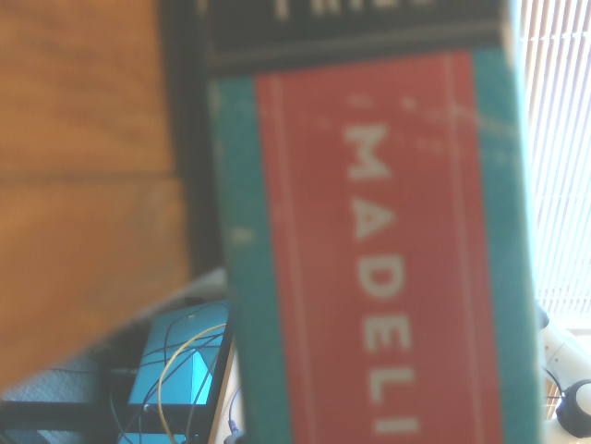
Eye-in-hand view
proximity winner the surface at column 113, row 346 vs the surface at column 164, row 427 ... The surface at column 164, row 427
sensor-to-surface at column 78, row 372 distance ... 6.2 ft
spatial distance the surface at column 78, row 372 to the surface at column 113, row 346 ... 0.5 ft
